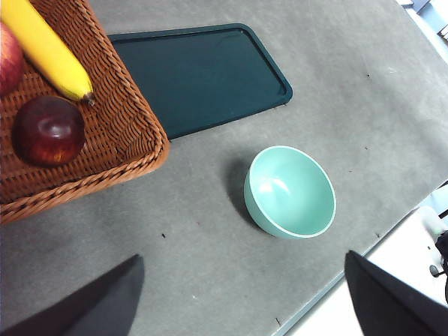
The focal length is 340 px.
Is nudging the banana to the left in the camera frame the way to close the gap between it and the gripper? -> no
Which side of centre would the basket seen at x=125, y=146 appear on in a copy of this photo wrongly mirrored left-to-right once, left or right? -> right
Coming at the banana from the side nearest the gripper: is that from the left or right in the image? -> right
